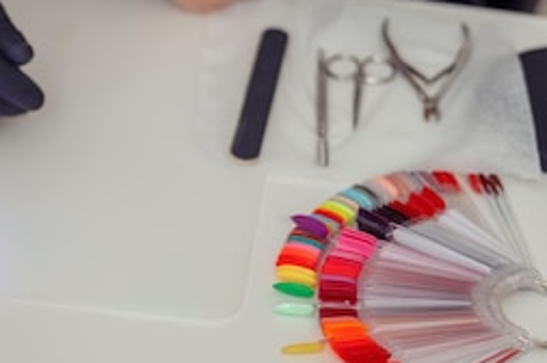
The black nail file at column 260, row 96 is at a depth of 5.3 ft.
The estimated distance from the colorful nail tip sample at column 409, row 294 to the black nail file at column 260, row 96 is 0.6 ft.
